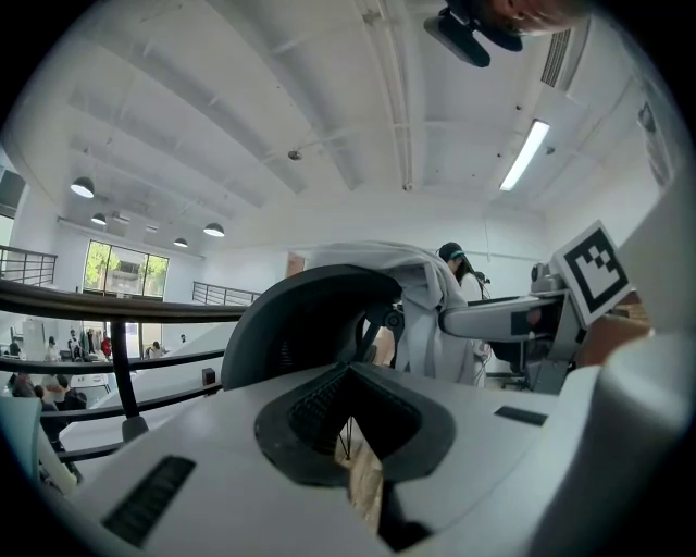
**Which sits closer to the camera, the garment located at <430, 317> or the spot at <499, 287>, in this frame? Tell me briefly.**
The garment located at <430, 317> is the nearer one.

**Can you tell if the spot at <390, 176> is more than 700 centimeters away from the camera? Return a boolean.**
false

